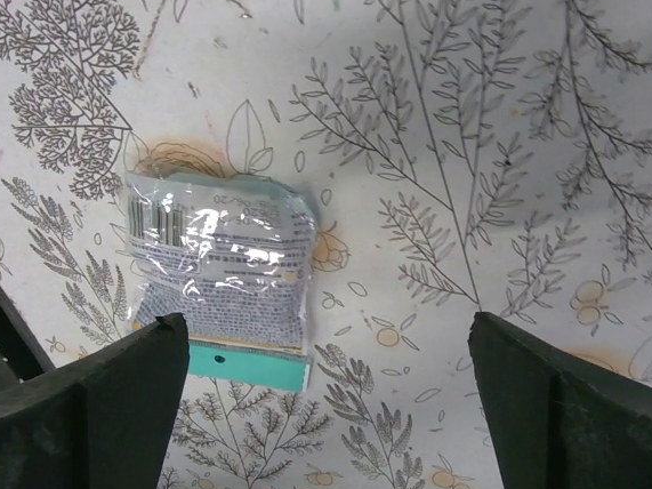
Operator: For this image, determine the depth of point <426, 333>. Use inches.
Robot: 7.8 inches
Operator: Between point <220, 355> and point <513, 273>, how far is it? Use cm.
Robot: 12.5 centimeters
